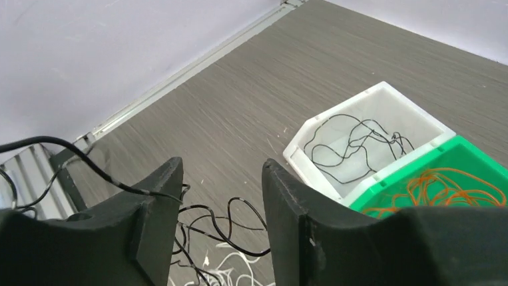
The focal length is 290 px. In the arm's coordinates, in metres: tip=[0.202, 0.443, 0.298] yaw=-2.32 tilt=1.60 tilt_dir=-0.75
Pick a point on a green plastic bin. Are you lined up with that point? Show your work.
Green plastic bin: at (458, 155)
Where the gripper would land if lowered straight down: below the picture
Gap right in the picture ≈ 0.257 m
Gap up in the picture ≈ 0.122 m
Picture right, in the arm's axes = (cos(yaw), sin(yaw)) = (cos(-2.32), sin(-2.32)) = (-0.681, -0.732)
Picture up, in the arm's axes = (-sin(yaw), cos(yaw)) = (0.732, -0.681)
Move = gap right × picture right + gap up × picture up = 0.257 × (-0.681, -0.732) + 0.122 × (0.732, -0.681) = (-0.086, -0.271) m
New position = tip + move = (0.202, 0.443) + (-0.086, -0.271) = (0.116, 0.172) m
Distance to move = √((-0.086)² + (-0.271)²) = 0.284 m
Lined up (within 0.02 m)? 0.284 ≥ 0.02, so no
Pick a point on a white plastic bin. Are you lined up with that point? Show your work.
White plastic bin: at (381, 105)
Where the gripper would land if lowered straight down: below the picture
Gap right in the picture ≈ 0.205 m
Gap up in the picture ≈ 0.227 m
Picture right, in the arm's axes = (cos(yaw), sin(yaw)) = (cos(-2.32), sin(-2.32)) = (-0.681, -0.732)
Picture up, in the arm's axes = (-sin(yaw), cos(yaw)) = (0.732, -0.681)
Move = gap right × picture right + gap up × picture up = 0.205 × (-0.681, -0.732) + 0.227 × (0.732, -0.681) = (0.027, -0.305) m
New position = tip + move = (0.202, 0.443) + (0.027, -0.305) = (0.229, 0.138) m
Distance to move = √(0.027² + (-0.305)²) = 0.306 m
Lined up (within 0.02 m)? 0.306 ≥ 0.02, so no
